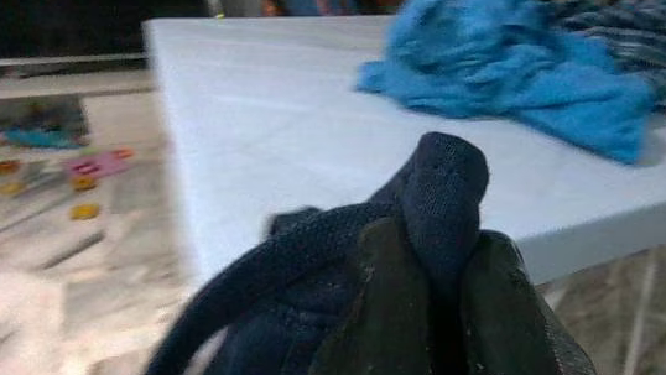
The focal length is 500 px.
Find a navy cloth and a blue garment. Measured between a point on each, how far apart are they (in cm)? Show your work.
Navy cloth: pixel (653, 38), depth ≈ 53.8 cm
Blue garment: pixel (474, 50), depth ≈ 46.9 cm
Difference in the image plane ≈ 20.6 cm
Depth difference = 53.8 - 46.9 = 6.9 cm
Total distance = sqrt(difference in the image plane^2 + depth difference^2) = sqrt(20.6^2 + 6.9^2) = 21.7 cm
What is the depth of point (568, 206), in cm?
33.9
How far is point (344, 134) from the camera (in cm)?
42.9
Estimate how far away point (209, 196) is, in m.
0.32
